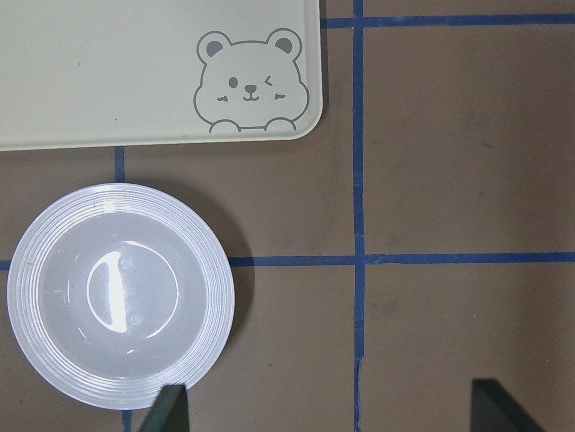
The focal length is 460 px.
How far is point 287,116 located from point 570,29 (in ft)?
0.955

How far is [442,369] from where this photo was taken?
470mm

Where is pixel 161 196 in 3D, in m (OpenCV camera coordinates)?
(-0.121, -0.019, 0.447)

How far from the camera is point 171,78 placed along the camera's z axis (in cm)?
46.5

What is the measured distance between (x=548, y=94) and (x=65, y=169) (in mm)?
491

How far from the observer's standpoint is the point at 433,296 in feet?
1.532

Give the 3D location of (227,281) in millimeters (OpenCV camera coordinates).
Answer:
(-59, 64, 452)

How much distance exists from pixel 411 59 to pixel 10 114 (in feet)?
1.337

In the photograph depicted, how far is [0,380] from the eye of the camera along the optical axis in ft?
1.611

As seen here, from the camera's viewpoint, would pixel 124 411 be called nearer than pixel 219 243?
No

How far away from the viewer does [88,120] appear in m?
0.471

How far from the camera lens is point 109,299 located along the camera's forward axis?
47.5 centimetres

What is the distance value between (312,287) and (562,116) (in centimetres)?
30.2

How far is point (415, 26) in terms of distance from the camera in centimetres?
45.5

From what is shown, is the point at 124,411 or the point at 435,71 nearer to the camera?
the point at 435,71

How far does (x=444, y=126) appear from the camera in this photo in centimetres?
45.8

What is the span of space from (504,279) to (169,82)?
391mm

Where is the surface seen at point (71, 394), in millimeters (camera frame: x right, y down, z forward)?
(-216, 179, 463)

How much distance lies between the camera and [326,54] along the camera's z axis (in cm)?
45.9

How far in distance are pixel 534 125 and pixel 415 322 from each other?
230 mm
